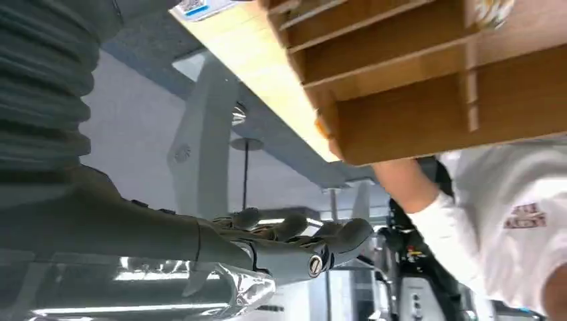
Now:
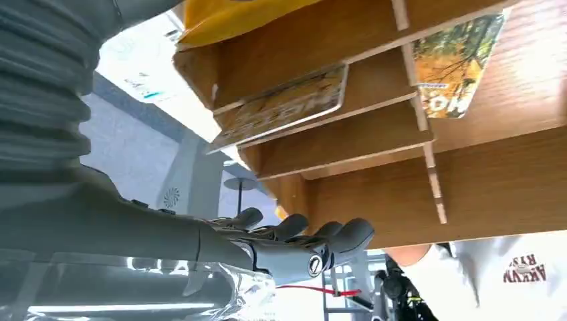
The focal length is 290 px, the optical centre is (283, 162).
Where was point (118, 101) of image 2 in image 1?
[124, 56]
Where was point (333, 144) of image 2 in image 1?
[377, 47]
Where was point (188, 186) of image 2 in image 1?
[198, 142]
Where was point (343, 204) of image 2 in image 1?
[374, 121]
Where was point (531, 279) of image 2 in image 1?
[531, 226]
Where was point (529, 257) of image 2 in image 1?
[530, 205]
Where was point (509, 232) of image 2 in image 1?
[535, 135]
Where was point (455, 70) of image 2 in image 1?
out of view
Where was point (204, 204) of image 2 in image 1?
[214, 159]
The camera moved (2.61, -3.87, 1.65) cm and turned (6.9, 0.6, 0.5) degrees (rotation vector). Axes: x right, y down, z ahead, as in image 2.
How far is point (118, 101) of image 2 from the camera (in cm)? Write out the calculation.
In image 1: (124, 56)
Lens distortion: small
Without the rotation = (124, 56) rotated by (-6.9, -0.6, -0.5) degrees = (125, 95)
Disparity in x = 125 - 118 = 7 px, too small to triangulate
Estimated depth ≈ 154.2 cm
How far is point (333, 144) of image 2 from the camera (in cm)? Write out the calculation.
In image 1: (377, 47)
Lens distortion: small
Without the rotation = (377, 47) rotated by (-6.9, -0.6, -0.5) degrees = (369, 85)
Disparity in y = 85 - 144 = -59 px
Pixels from centre = 85 - 162 = -77 px
Depth = (focal length · move down - pixels from centre · move ahead) / disparity = (290 · (-3.87) - (-77) · 1.65) / (-59) = (-1122.3 - (-127.05)) / (-59) = -995.25 / (-59) = 16.9 cm
